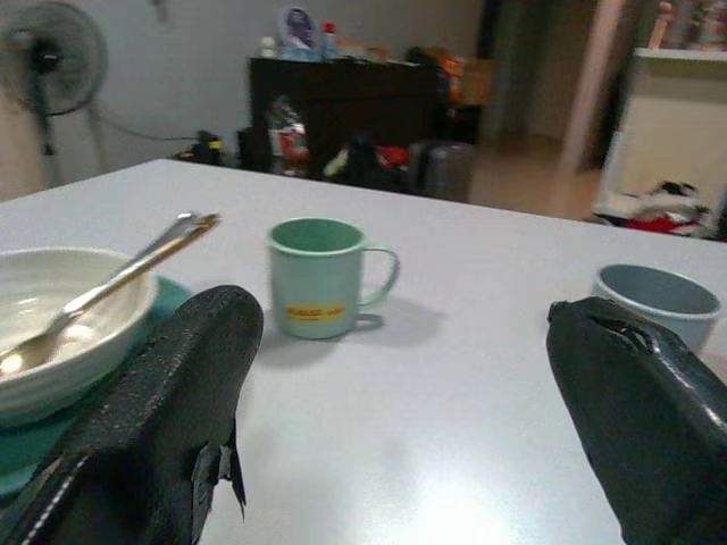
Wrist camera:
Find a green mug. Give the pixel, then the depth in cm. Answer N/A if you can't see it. <318, 279>, 35.0 cm
